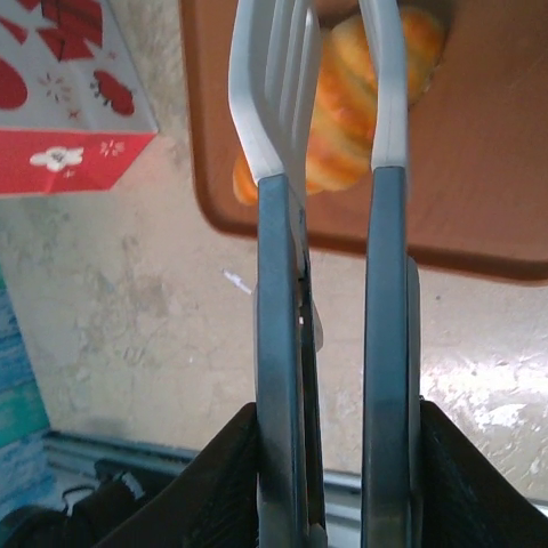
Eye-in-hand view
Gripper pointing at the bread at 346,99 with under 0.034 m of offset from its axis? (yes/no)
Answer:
no
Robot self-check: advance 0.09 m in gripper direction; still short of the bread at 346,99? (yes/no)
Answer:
yes
